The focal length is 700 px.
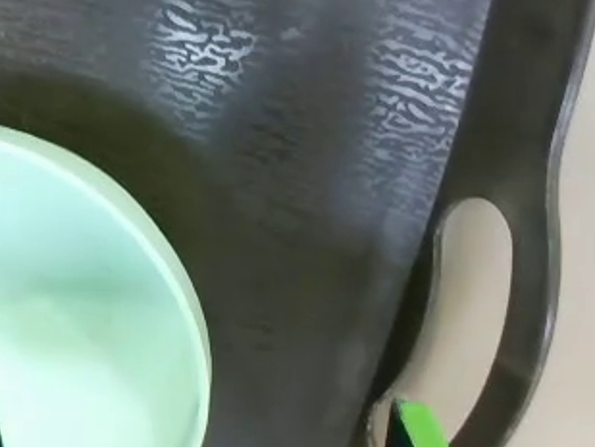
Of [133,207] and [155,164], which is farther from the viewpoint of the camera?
[155,164]

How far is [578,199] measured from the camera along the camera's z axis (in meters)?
0.192

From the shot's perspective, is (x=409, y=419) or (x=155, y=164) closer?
(x=409, y=419)

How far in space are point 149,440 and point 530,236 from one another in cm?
10.5

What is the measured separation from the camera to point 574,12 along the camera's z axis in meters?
0.150

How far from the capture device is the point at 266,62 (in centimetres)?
17.4

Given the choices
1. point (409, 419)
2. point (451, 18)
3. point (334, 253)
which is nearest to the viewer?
point (409, 419)

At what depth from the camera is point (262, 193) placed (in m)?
0.186

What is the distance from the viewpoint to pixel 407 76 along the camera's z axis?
17.6 centimetres

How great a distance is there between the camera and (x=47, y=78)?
174 millimetres

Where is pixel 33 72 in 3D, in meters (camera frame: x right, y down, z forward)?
(-0.069, -0.040, 0.173)

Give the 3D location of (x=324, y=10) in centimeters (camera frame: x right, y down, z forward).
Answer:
(0.8, -5.3, 17.0)

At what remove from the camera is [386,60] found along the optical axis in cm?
17.4

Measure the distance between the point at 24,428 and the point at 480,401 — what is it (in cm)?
12.7

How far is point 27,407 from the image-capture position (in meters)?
0.187

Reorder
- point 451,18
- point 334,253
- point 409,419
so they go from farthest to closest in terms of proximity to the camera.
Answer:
1. point 334,253
2. point 451,18
3. point 409,419

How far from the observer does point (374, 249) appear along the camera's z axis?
19.2cm

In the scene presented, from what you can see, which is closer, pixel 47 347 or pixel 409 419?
pixel 409 419

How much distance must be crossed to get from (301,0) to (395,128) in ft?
0.133

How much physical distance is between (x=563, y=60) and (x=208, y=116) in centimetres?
9.0

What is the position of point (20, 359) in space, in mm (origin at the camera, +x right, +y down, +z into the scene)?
(-79, 40, 189)

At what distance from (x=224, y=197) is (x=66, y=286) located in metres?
0.050

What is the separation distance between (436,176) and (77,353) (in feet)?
0.361
